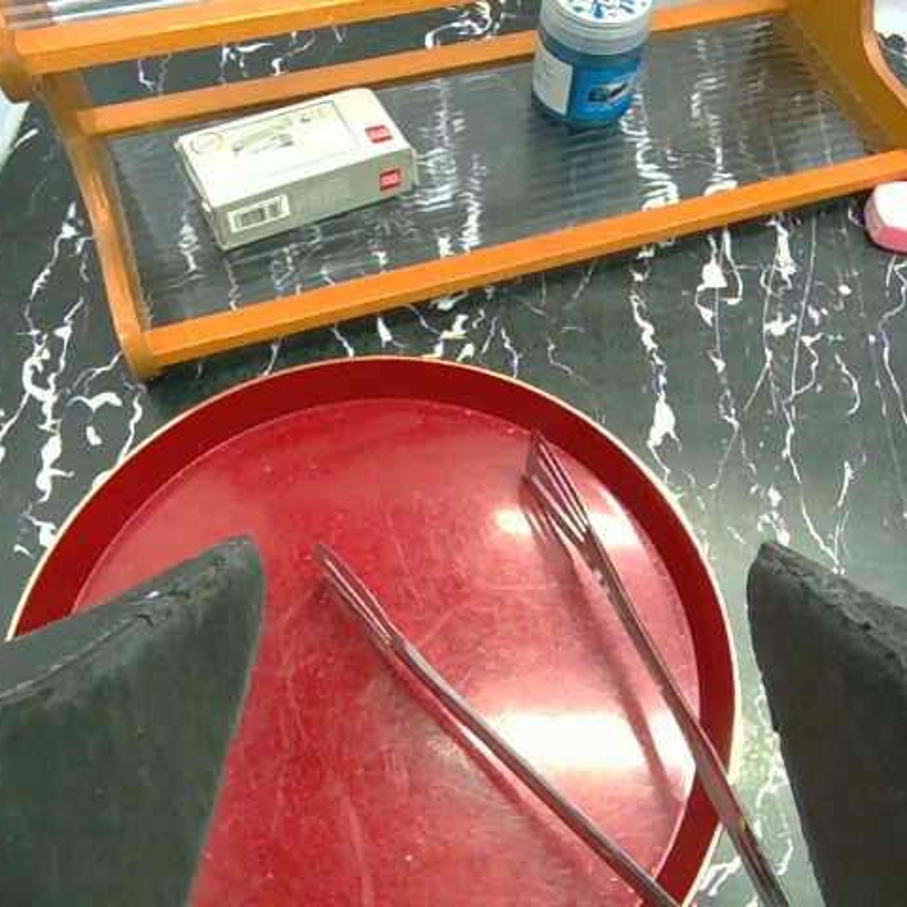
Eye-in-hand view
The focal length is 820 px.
Which side of the frame should the arm head for if it wants to touch the white box located at x=288, y=165: left or right?
left
Scanning sideways across the image, starting from which edge, left or right, would the white box located at x=288, y=165 turn up sooner?
left
